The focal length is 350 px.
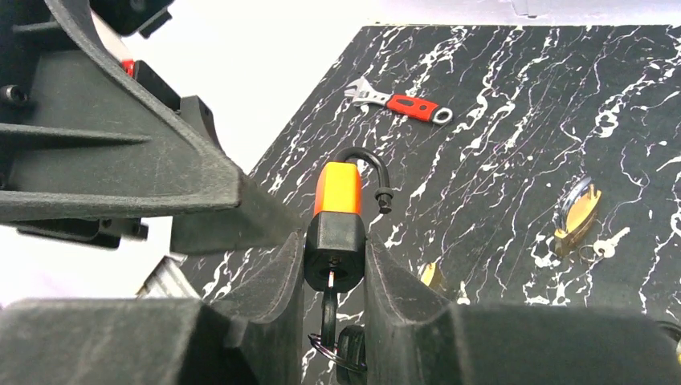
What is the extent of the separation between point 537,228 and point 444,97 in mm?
283

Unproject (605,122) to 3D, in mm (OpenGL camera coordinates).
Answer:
(339, 95, -443)

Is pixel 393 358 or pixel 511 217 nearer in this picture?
pixel 393 358

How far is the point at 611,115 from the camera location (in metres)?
0.444

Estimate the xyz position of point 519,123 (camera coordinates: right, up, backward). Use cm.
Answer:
(25.9, 10.5, -50.1)

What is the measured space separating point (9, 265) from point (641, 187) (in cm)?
90.2

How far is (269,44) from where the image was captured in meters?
0.731

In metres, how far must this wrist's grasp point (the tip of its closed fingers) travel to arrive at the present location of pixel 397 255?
0.354

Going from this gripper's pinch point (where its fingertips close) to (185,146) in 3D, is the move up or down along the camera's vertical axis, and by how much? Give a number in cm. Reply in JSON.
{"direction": "up", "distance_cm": 3.3}

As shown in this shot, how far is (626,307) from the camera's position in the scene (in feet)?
1.111

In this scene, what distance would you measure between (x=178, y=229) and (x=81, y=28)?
108 mm

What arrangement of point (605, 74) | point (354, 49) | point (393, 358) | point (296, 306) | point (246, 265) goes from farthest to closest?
point (354, 49) > point (246, 265) > point (605, 74) > point (296, 306) > point (393, 358)

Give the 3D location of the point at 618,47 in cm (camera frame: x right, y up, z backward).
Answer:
(39.4, 21.1, -48.9)

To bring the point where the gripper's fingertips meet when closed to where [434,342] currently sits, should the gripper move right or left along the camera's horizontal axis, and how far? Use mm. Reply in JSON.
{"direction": "right", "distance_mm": 20}

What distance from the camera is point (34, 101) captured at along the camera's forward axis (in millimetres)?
118

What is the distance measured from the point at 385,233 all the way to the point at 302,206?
178 mm

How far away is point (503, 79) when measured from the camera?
0.557 m

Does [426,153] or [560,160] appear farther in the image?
[426,153]

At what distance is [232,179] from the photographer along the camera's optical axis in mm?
107

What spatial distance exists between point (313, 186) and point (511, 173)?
0.329 meters

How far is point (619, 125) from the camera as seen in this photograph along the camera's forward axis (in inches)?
17.02

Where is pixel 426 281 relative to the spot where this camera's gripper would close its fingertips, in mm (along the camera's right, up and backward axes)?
(109, -84, -267)

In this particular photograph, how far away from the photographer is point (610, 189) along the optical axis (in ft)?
1.311

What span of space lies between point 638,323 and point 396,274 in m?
0.065

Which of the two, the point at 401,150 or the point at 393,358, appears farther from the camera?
the point at 401,150

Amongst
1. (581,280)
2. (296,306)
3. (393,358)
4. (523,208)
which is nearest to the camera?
(393,358)

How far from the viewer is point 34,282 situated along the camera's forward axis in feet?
1.941
